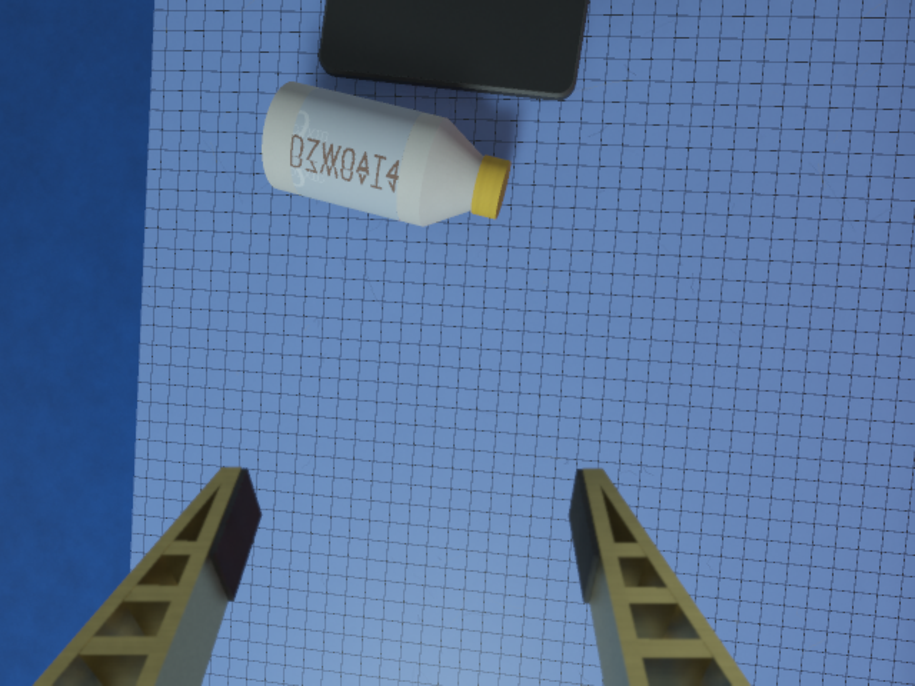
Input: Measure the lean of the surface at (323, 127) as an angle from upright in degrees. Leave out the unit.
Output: 84
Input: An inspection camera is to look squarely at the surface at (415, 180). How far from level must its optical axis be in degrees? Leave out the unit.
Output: 67
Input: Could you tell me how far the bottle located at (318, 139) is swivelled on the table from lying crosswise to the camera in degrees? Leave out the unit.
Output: 15
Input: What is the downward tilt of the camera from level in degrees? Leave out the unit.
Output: 83
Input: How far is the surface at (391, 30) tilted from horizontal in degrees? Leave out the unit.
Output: 0
